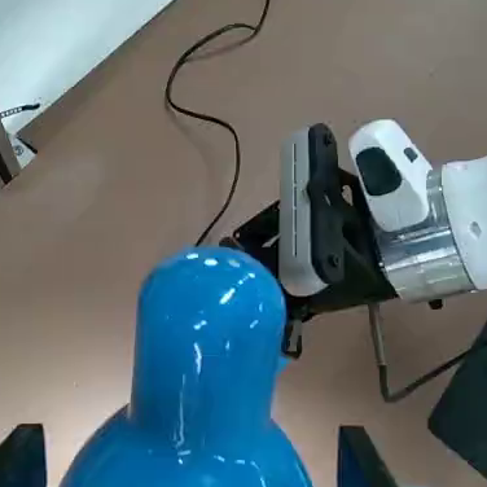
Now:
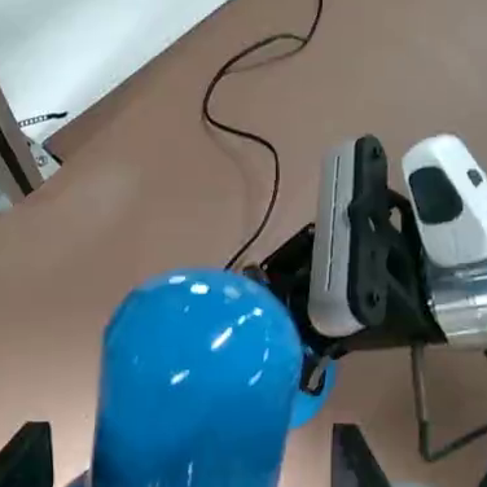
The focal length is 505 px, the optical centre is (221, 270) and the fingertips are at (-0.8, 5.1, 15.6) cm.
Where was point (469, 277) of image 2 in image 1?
[410, 239]
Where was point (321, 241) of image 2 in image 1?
[286, 216]
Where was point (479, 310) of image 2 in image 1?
[421, 266]
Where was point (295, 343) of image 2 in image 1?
[280, 298]
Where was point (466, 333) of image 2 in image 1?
[412, 287]
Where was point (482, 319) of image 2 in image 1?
[424, 274]
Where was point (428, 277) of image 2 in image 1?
[377, 242]
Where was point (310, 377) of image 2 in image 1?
[289, 340]
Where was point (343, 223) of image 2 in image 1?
[304, 199]
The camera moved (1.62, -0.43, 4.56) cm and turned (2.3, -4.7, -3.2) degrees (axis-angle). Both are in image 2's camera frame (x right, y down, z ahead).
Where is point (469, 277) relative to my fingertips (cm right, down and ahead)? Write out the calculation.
Match in image 1: (410, 239)
Lens distortion: small
Without the rotation = (410, 239) rotated by (-2.3, 4.7, 3.2) degrees = (459, 271)
Shift in x = 459 - 469 = -10 px
Pixels from centre = 459 - 221 = 238 px
Depth = (focal length * move right - pixels from centre * move ahead) / shift = (505 * 1.62 - 238 * 4.56) / (-10) = (818.1 - 1085.28) / (-10) = -267.18 / (-10) = 26.7 cm
Right of the camera = (x - centre x) * depth / focal length = (469 - 221) * 26.7 / 505 = 13.1 cm
Down from the camera = (y - centre y) * depth / focal length = (277 - 270) * 26.7 / 505 = 0.4 cm
Offset = (right, down, depth) - fingertips = (13.1, 0.4, 26.7) - (-0.8, 5.1, 15.6) = (13.9, -4.7, 11.1) cm
Between the fingers? no
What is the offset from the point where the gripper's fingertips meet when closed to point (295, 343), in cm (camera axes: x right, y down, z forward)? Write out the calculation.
Match in image 1: (280, 298)
Lens distortion: small
Without the rotation = (280, 298) rotated by (-2.3, 4.7, 3.2) degrees = (320, 323)
Shift in x = 320 - 295 = 25 px
Pixels from centre = 320 - 221 = 99 px
Depth = (focal length * move right - pixels from centre * move ahead) / shift = (505 * 1.62 - 99 * 4.56) / 25 = (818.1 - 451.44) / 25 = 366.66 / 25 = 14.7 cm
Right of the camera = (x - centre x) * depth / focal length = (295 - 221) * 14.7 / 505 = 2.2 cm
Down from the camera = (y - centre y) * depth / focal length = (343 - 270) * 14.7 / 505 = 2.1 cm
Offset = (right, down, depth) - fingertips = (2.2, 2.1, 14.7) - (-0.8, 5.1, 15.6) = (3.0, -3.0, -0.9) cm
Between the fingers? no
